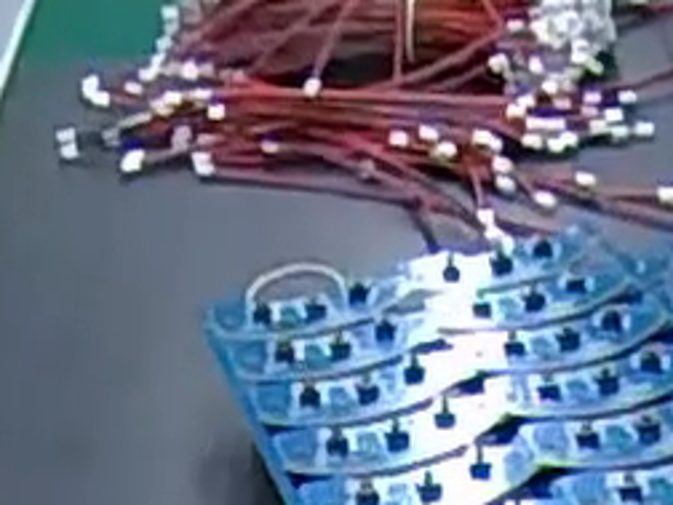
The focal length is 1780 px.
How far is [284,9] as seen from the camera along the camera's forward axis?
75.0 cm

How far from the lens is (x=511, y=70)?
2.343 ft

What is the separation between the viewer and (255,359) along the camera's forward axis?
1.767 feet

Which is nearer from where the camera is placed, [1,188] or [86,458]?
[86,458]

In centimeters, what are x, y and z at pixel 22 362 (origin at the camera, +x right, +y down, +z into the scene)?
(-10.4, 3.6, 59.5)

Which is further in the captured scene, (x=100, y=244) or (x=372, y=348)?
(x=100, y=244)

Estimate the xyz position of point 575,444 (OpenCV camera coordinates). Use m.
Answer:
(0.066, 0.053, 0.492)

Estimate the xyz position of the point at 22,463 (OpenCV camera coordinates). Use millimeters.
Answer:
(-96, 64, 550)

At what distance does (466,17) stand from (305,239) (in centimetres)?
13.5

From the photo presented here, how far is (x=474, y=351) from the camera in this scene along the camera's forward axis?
53.6 cm

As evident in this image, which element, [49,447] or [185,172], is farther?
[185,172]

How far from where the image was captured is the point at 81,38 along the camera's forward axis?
102.5 centimetres

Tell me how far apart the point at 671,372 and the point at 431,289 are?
0.289ft

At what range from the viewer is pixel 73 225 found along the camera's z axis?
2.263ft

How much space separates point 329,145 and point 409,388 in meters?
0.21

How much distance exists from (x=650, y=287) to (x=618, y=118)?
16.6cm

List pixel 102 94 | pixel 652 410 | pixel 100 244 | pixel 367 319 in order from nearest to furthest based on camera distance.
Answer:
pixel 652 410 < pixel 367 319 < pixel 100 244 < pixel 102 94

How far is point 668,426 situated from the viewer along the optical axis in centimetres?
49.3

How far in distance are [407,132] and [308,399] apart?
20.3 cm

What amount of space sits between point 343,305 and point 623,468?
11.9 centimetres

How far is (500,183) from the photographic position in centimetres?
67.5

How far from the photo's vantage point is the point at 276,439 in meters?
0.51

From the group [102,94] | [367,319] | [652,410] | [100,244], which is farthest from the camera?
[102,94]
